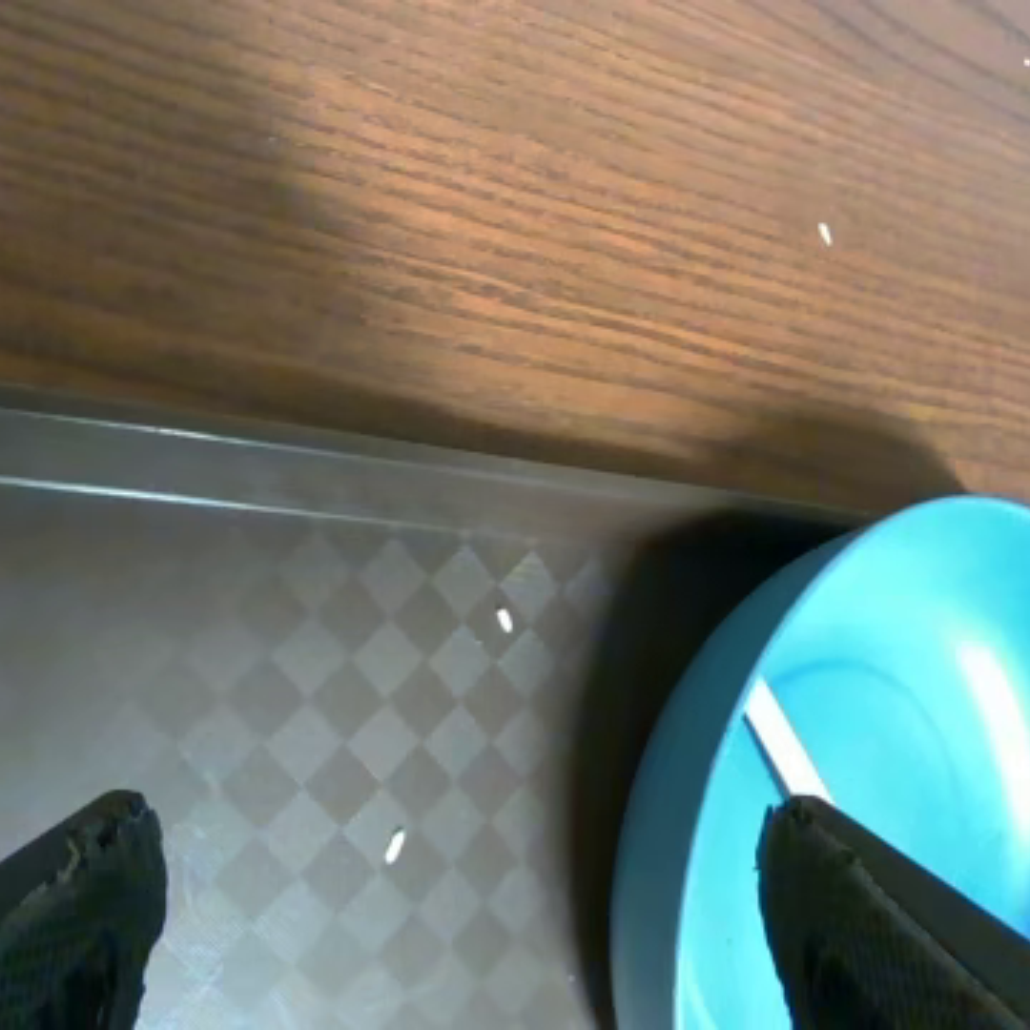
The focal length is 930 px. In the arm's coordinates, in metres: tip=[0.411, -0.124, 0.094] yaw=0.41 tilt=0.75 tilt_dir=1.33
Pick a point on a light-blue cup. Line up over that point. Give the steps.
Light-blue cup: at (951, 648)
Spot straight below the gripper: (199, 740)
Gap right in the picture ~ 0.216 m
Gap up in the picture ~ 0.017 m
Picture right, in the arm's axes = (cos(yaw), sin(yaw)) = (cos(0.41), sin(0.41)) = (0.917, 0.399)
Picture up, in the arm's axes = (-sin(yaw), cos(yaw)) = (-0.399, 0.917)
Move = gap right * picture right + gap up * picture up = 0.216 * (0.917, 0.399) + 0.017 * (-0.399, 0.917) = (0.191, 0.102) m
Goal = tip + move = (0.411, -0.124) + (0.191, 0.102) = (0.602, -0.022) m
Distance to move = sqrt(0.191**2 + 0.102**2) = 0.217 m
Lined up before moving (within 0.02 m)? 0.217 >= 0.02, so no
